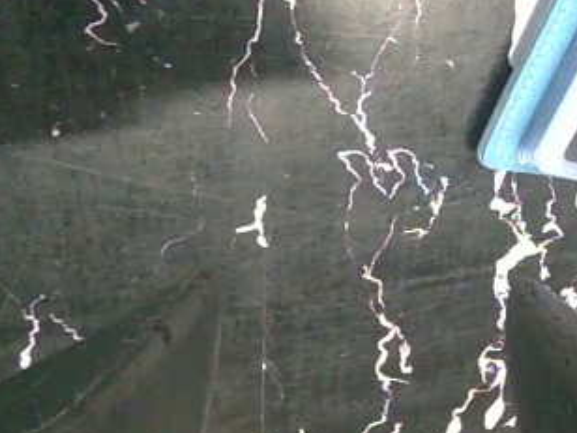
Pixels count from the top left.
<question>Quick one: point <177, 85> or point <540, 291>, which is farther out from the camera?</question>
<answer>point <177, 85></answer>
<question>Quick one: depth of point <343, 113> in mm? Digits only.</question>
<answer>195</answer>
<question>the depth at point <488, 72> in mm? Digits only.</question>
<answer>197</answer>
<question>depth from camera for point <72, 225>
(in mm) Digits only.</question>
<answer>196</answer>
<question>Estimate depth: point <88, 207>. (in mm) Digits only.</question>
<answer>195</answer>
